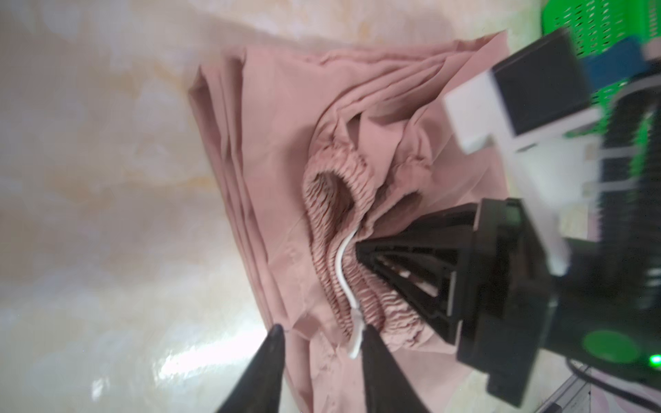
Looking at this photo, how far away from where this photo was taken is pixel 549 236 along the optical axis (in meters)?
0.10

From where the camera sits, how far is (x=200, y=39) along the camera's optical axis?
13.8 cm

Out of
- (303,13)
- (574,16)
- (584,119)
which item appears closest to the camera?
(584,119)

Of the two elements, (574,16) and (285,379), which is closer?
(285,379)

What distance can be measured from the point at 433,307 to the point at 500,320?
0.04 m

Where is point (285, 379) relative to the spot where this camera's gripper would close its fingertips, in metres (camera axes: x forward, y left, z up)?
(0.078, 0.027, -0.070)

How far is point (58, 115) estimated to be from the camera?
0.11m

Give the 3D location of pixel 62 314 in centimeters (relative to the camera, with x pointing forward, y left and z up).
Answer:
(11.3, 12.8, -5.0)

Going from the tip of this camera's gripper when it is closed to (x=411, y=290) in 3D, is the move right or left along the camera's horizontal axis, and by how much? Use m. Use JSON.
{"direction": "right", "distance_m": 0.059}

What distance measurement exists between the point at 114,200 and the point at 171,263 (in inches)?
1.66

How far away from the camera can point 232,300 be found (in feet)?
0.50

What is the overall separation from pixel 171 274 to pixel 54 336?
0.05m

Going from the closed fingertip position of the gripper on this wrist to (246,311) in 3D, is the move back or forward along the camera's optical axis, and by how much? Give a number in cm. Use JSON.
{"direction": "forward", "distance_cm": 6.2}

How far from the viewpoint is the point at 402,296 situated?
157 mm

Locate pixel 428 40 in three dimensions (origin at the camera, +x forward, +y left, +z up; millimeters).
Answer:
(233, -107, 156)

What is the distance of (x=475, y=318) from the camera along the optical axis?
0.389 ft

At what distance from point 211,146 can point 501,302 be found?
0.564 ft

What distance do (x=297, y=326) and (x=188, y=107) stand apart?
0.16 meters

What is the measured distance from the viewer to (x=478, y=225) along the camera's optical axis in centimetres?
12.7

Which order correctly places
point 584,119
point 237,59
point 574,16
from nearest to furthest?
point 584,119 < point 237,59 < point 574,16

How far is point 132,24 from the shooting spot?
0.405 ft

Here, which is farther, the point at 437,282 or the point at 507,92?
the point at 437,282

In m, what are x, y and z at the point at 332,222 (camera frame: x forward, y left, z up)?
(0.169, -0.007, -0.012)

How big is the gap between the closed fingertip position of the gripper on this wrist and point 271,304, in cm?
8.1

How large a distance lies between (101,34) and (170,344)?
0.526 ft

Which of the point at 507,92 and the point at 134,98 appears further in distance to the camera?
the point at 134,98

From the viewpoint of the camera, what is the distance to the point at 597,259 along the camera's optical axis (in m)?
0.10
